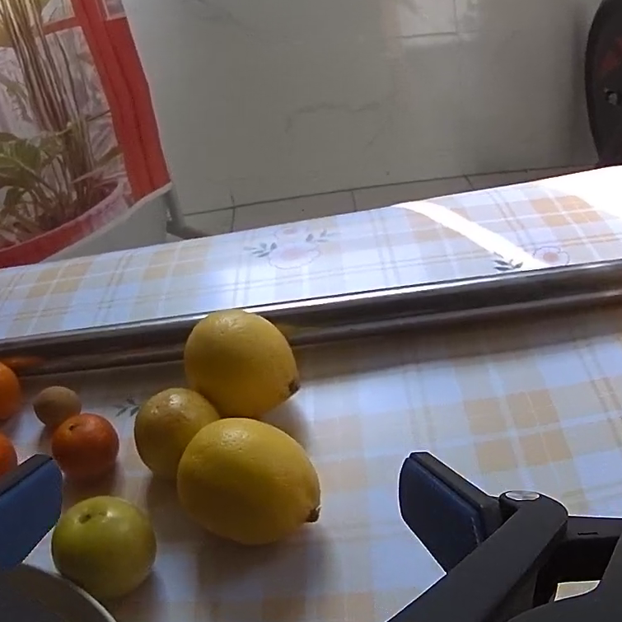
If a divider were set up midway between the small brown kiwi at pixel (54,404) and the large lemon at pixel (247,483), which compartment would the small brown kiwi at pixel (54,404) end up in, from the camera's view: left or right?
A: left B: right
A
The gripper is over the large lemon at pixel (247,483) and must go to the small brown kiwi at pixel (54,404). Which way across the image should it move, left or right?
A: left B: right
A
